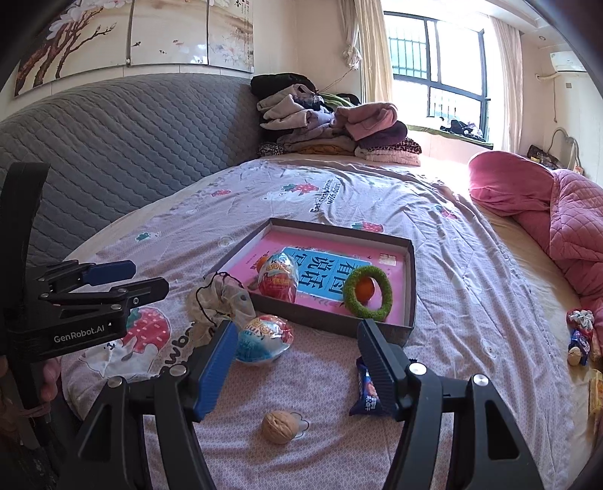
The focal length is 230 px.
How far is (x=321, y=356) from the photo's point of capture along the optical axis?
0.831 ft

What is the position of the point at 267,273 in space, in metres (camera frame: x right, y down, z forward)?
(-0.043, 0.013, 0.312)

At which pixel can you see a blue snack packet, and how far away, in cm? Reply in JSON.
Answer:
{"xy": [365, 392], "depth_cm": 19.0}

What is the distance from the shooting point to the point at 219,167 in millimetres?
1085

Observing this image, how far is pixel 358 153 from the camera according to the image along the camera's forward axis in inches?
46.79

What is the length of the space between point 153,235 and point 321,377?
52.8cm

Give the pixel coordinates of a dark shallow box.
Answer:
(411, 287)

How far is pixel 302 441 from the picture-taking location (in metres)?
0.173

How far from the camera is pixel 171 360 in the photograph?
0.243 m

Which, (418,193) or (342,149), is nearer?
(418,193)

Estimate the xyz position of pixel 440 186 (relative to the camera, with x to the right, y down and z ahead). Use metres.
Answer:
(0.516, -0.283, 0.696)

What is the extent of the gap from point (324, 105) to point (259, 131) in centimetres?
51.0

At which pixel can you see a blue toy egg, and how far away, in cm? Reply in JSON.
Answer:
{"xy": [264, 339], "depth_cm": 22.1}

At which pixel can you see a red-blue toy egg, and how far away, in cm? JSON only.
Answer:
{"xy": [279, 278], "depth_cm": 30.6}

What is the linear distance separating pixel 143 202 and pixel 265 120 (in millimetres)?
978

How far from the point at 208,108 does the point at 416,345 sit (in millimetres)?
1286

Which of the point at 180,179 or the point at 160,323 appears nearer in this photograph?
the point at 160,323

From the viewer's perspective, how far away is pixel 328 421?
188 mm

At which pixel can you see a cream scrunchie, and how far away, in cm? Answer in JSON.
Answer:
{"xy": [219, 302], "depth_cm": 28.2}

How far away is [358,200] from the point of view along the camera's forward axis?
24.99 inches

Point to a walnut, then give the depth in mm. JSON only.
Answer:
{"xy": [280, 427], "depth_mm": 168}

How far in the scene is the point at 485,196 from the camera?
617mm

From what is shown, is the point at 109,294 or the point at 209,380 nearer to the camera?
the point at 209,380
